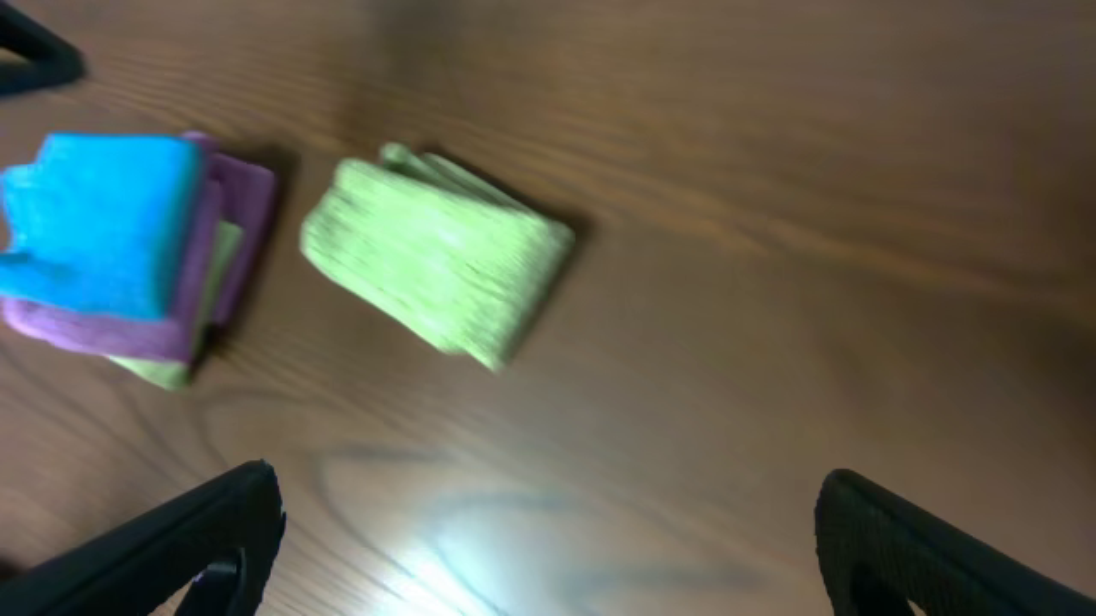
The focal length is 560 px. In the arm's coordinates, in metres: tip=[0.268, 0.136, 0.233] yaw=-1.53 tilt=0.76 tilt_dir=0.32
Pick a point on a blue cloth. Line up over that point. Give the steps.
Blue cloth: at (100, 199)
Going straight down, the gripper lands at: (650, 487)
Gap right in the picture ~ -0.367 m
Gap up in the picture ~ 0.190 m
Picture right, in the arm's axes = (cos(yaw), sin(yaw)) = (cos(-1.53), sin(-1.53)) = (0.041, -0.999)
Picture up, in the arm's axes = (-sin(yaw), cos(yaw)) = (0.999, 0.041)
Move = gap right * picture right + gap up * picture up = -0.367 * (0.041, -0.999) + 0.190 * (0.999, 0.041) = (0.175, 0.374) m
Goal = tip + move = (0.268, 0.136) + (0.175, 0.374) = (0.443, 0.510) m
Length of the move = sqrt(0.175**2 + 0.374**2) = 0.413 m
Lined up already (within 0.02 m)? 0.413 >= 0.02, so no
